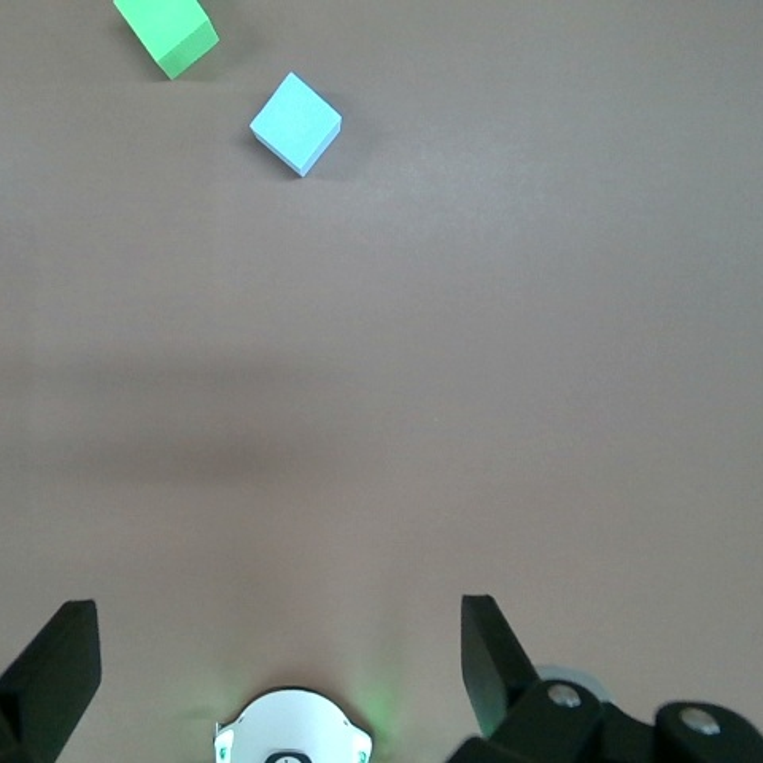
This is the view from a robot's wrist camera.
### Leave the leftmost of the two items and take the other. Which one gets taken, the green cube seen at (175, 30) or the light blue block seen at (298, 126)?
The light blue block.

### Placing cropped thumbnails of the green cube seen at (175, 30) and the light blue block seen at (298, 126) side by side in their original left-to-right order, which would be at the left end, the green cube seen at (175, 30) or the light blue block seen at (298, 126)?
The green cube.

